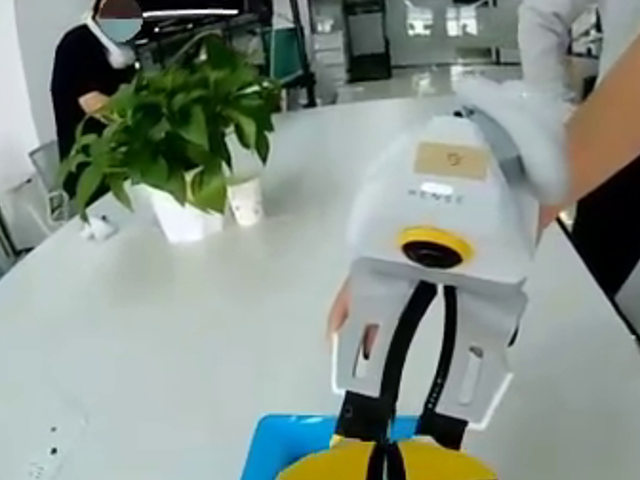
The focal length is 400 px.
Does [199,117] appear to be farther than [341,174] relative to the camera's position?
No

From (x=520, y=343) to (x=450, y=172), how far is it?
29.1 centimetres

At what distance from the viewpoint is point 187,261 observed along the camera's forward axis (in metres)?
0.63

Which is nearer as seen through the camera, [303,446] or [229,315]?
[303,446]

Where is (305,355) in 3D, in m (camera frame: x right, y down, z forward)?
(-0.016, 0.116, 0.396)

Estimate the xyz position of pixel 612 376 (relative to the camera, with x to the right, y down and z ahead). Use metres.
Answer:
(0.261, 0.123, 0.278)

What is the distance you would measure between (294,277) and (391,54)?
230.73 inches

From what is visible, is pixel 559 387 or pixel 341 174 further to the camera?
pixel 341 174

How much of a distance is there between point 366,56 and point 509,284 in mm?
6190

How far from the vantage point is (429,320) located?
1.332 feet

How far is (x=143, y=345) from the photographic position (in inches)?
17.93

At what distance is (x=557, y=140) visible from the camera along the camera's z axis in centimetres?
13.0

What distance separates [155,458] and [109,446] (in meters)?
0.06

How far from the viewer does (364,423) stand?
168 millimetres

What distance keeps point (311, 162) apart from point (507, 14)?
571.6 centimetres

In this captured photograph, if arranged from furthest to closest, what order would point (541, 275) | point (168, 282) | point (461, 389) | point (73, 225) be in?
point (73, 225) > point (168, 282) > point (541, 275) > point (461, 389)

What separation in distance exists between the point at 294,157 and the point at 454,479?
1.02 m

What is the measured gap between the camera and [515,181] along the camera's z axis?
137 millimetres

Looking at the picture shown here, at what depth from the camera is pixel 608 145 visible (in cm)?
22.5

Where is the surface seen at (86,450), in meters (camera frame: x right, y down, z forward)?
(-0.246, 0.203, 0.316)

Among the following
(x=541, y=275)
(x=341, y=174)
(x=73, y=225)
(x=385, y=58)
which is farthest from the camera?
(x=385, y=58)

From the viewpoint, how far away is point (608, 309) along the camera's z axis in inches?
13.85

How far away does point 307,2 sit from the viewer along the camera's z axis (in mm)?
5402
